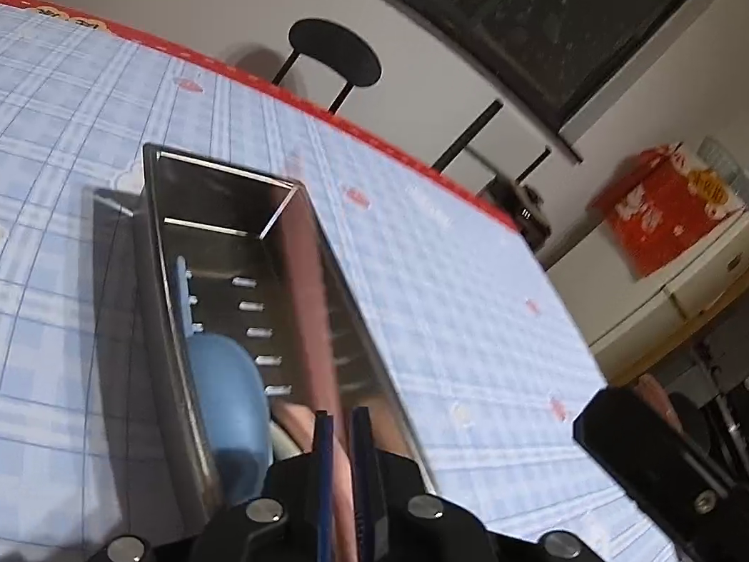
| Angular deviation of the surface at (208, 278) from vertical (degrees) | 88 |
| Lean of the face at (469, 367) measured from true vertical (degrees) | 90 |
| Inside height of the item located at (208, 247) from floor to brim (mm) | 40 |
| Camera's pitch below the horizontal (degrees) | 29 |
